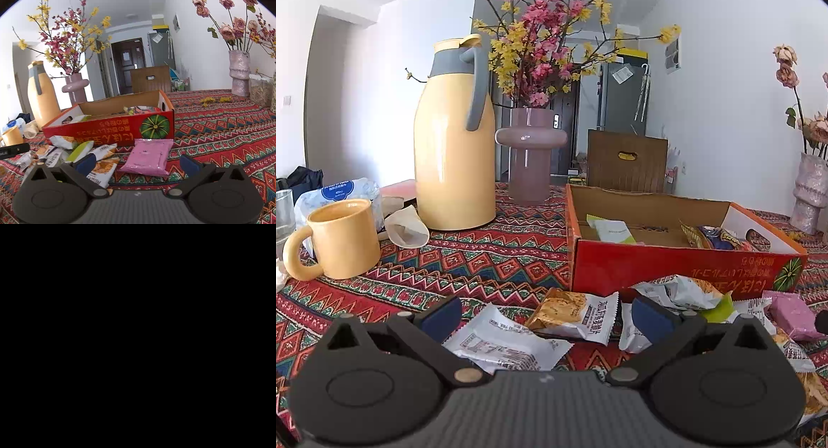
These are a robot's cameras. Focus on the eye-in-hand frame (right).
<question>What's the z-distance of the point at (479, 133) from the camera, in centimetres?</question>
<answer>I'd say 36.3cm.</answer>
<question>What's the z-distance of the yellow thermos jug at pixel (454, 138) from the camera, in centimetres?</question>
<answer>I'd say 34.4cm.</answer>
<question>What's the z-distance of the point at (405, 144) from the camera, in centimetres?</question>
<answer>I'd say 258.5cm.</answer>
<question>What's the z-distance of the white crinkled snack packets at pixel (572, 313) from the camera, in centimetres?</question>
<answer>I'd say 21.2cm.</answer>
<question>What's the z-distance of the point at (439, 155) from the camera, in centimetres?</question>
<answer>I'd say 34.9cm.</answer>
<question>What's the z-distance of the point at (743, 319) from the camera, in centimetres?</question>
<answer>I'd say 7.6cm.</answer>
